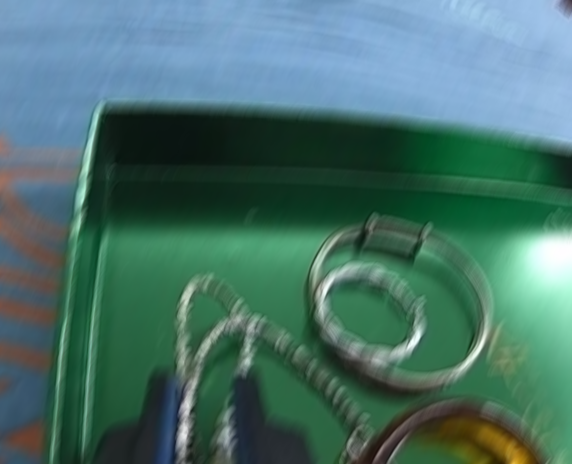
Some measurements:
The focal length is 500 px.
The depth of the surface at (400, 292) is 18 centimeters.
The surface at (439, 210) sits 22 centimeters from the camera.
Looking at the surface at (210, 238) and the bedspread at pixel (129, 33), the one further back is the bedspread at pixel (129, 33).
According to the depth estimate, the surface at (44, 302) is 15 centimeters from the camera.
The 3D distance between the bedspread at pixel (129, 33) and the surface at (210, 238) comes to 18 centimeters.
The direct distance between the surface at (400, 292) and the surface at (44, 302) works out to 13 centimeters.
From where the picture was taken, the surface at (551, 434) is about 15 centimeters away.
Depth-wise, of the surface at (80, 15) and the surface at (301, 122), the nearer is the surface at (301, 122).
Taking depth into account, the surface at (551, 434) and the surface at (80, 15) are 36 centimeters apart.
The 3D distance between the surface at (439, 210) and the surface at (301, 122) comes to 8 centimeters.
